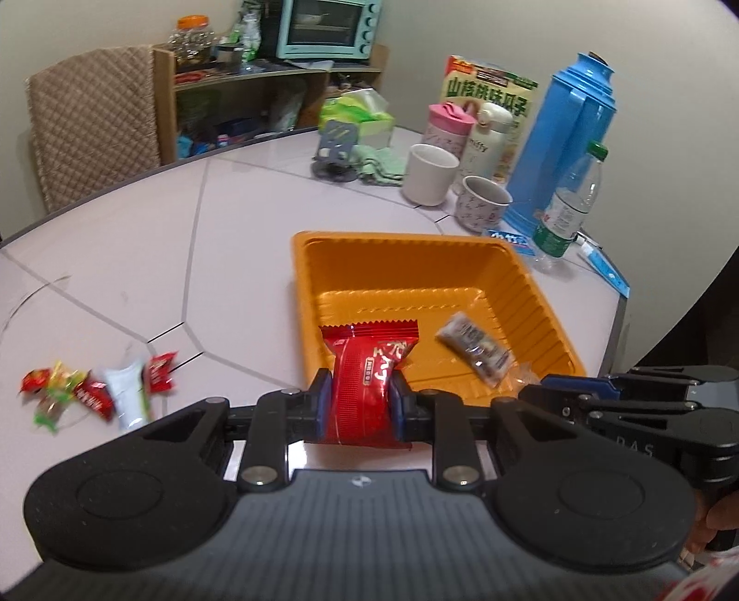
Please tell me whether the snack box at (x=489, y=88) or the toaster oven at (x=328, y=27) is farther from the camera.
toaster oven
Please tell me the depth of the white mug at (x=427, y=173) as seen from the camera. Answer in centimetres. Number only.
52.4
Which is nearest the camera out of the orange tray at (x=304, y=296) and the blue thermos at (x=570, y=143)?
orange tray
